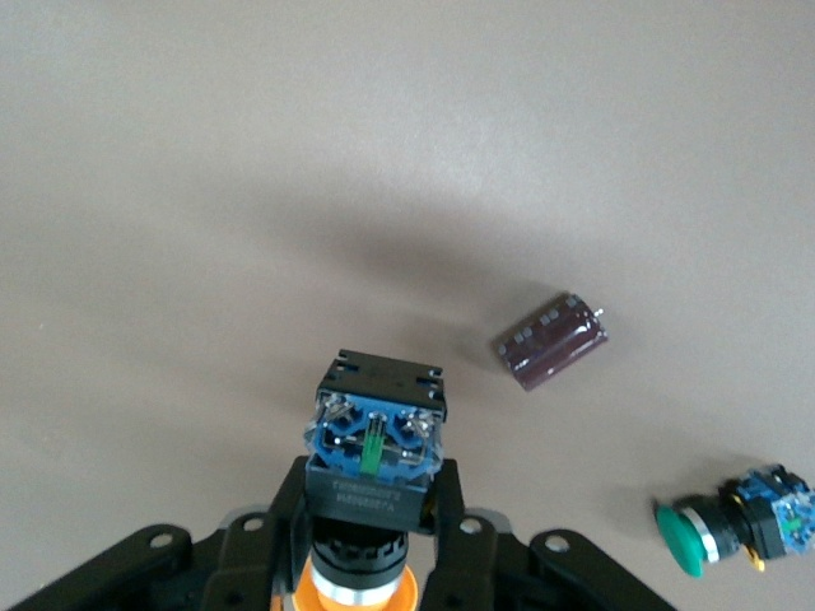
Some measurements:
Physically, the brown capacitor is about 53 mm in length.
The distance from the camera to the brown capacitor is 250 mm.
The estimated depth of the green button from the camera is 272 mm.
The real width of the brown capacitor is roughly 36 mm.
